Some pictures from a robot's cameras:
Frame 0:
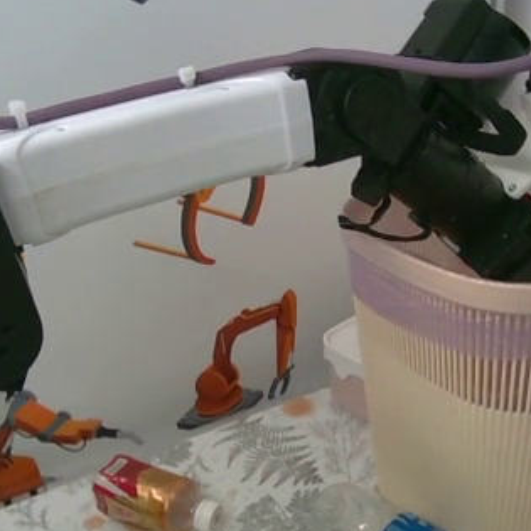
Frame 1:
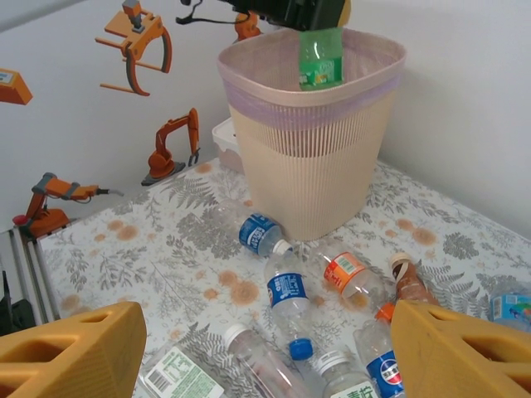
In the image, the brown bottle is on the right.
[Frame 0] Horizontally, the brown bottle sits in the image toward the left.
